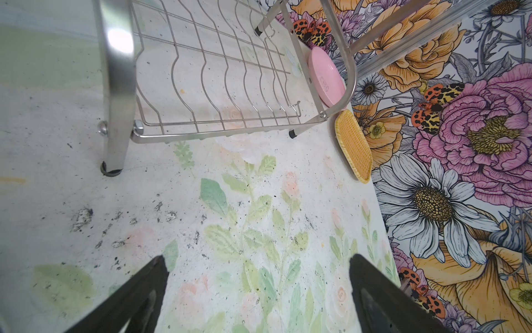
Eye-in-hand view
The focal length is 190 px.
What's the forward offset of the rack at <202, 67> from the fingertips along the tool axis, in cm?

That'd be 24.9 centimeters.

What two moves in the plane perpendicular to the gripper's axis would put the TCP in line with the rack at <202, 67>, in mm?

It's 82 millimeters left and 78 millimeters up.

